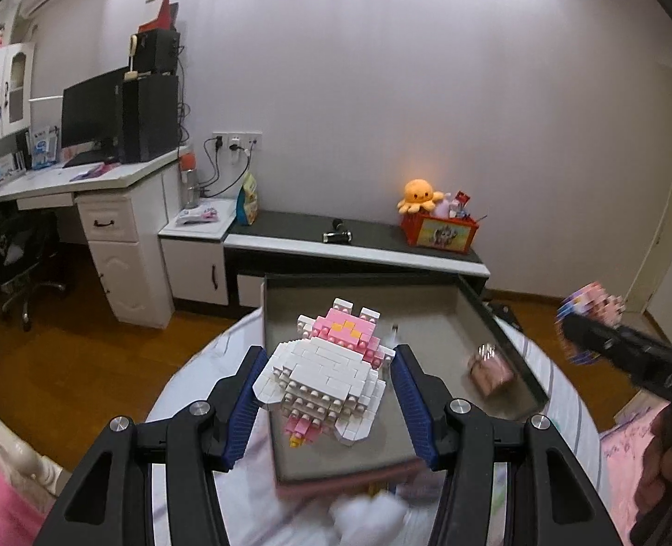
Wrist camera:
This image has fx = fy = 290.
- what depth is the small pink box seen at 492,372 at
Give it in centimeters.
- 27.4 centimeters
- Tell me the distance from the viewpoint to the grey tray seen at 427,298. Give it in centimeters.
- 40.2 centimeters
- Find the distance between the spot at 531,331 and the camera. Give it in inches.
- 59.4 inches
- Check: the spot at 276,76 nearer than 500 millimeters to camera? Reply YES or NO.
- NO
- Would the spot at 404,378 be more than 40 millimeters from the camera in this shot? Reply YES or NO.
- YES
